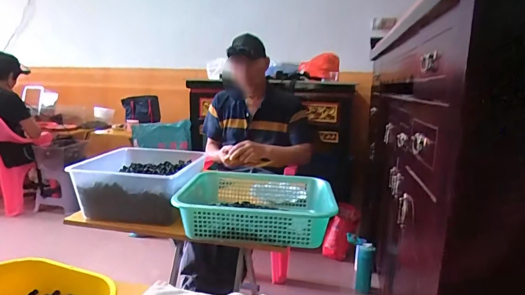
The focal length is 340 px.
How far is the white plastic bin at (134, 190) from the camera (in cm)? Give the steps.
Edges: (65, 167), (195, 175)
True size: about 38.4 cm
Size in the image = sqrt((195 - 65)^2 + (175 - 167)^2) = 130 px
Distance from the camera = focal length * true size / size in the image = 340 * 38.4 / 130 = 100.4 cm
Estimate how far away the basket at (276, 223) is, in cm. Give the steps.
Edges: (170, 202), (338, 212)
True size: about 45.3 cm
Size in the image = sqrt((338 - 170)^2 + (212 - 202)^2) = 168 px
Distance from the camera = focal length * true size / size in the image = 340 * 45.3 / 168 = 91.7 cm
